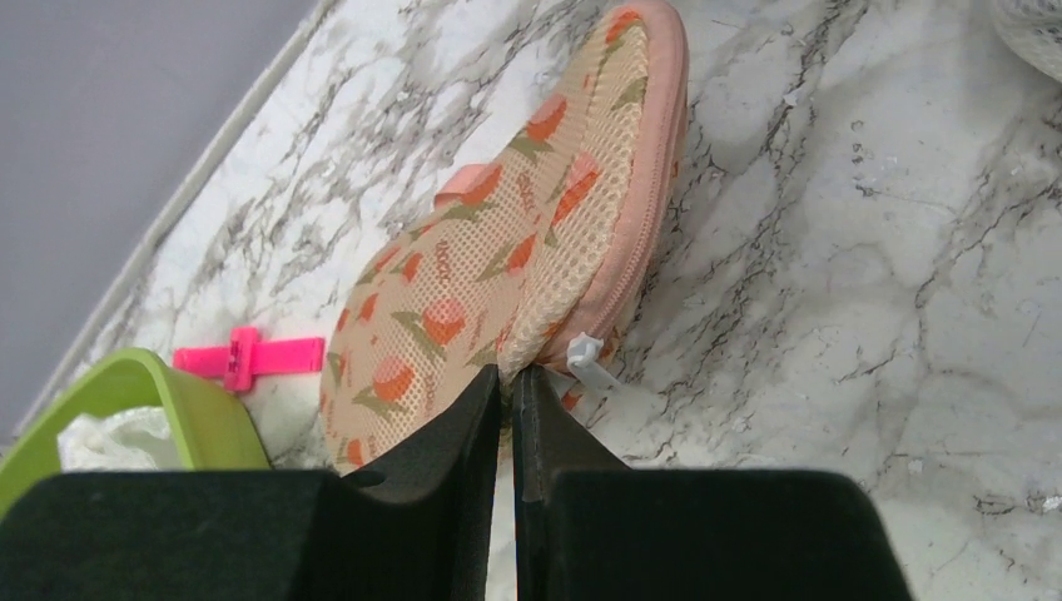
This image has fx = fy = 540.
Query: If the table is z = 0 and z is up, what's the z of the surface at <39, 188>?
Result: Approx. 8.7 cm
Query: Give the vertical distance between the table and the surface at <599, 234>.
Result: Approx. 17.7 cm
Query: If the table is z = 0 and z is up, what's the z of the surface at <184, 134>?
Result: Approx. 1.7 cm
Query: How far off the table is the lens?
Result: Approx. 29.3 cm
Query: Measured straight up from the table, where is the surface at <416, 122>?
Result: Approx. 0.0 cm
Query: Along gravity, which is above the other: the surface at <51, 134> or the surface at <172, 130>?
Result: The surface at <51, 134>
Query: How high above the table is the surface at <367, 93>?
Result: Approx. 0.0 cm
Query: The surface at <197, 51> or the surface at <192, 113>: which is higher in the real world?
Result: The surface at <197, 51>
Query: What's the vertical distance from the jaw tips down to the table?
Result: Approx. 16.1 cm
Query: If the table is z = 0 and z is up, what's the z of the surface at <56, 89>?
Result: Approx. 11.3 cm
